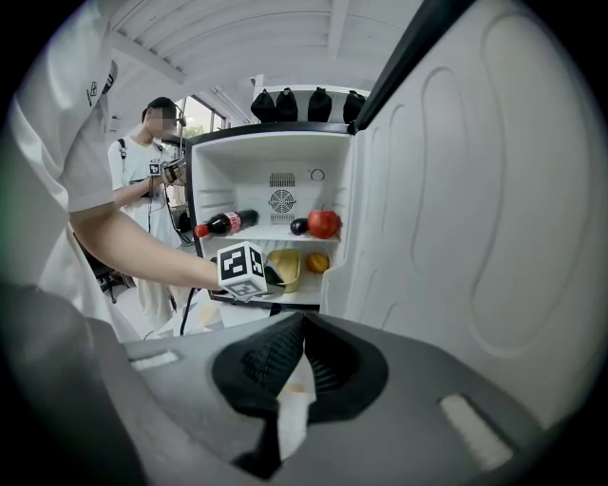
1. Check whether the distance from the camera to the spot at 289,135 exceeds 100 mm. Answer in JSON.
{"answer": true}
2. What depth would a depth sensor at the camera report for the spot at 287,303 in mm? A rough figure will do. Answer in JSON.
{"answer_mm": 385}
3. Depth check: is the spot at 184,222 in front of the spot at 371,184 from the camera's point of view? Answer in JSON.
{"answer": false}
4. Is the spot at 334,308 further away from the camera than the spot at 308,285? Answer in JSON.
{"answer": false}
